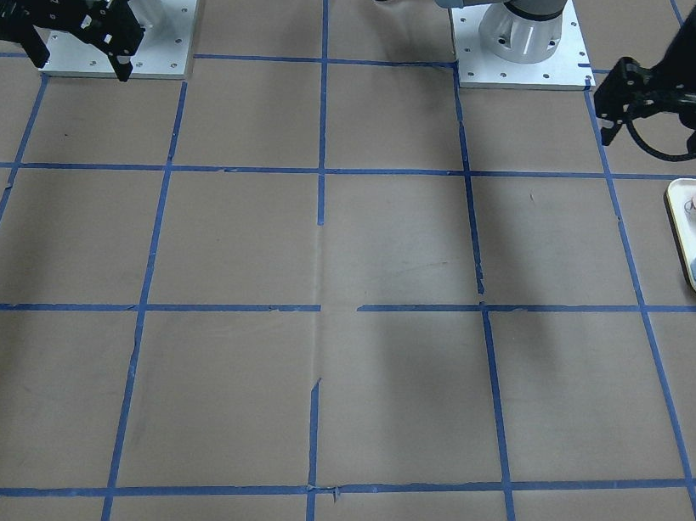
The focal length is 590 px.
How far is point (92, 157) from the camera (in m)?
0.960
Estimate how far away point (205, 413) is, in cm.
77.2
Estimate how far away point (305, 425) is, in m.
0.770
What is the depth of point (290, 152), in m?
0.989
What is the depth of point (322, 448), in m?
0.759
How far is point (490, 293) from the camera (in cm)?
87.4
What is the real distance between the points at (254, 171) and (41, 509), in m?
0.536
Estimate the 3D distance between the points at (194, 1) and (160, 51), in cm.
13.8
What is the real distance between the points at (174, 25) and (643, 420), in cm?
101.0
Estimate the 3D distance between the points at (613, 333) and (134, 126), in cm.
82.6
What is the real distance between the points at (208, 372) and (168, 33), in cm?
63.7
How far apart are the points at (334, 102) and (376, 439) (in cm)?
56.5
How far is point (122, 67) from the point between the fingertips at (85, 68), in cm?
5.7
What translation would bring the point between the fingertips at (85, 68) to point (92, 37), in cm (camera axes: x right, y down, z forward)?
3.8, -1.1, -6.7
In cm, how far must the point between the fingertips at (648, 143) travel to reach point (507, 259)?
32.2
